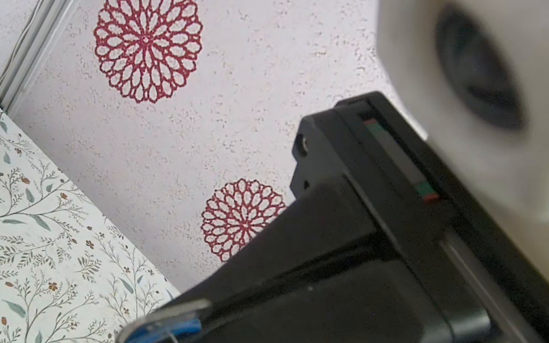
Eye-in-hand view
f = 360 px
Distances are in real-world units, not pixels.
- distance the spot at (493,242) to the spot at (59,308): 460 millimeters
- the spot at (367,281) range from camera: 103 millimeters
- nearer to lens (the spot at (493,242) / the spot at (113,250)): the spot at (493,242)
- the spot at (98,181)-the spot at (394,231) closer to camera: the spot at (394,231)
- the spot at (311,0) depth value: 647 millimeters
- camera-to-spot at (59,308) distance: 401 millimeters
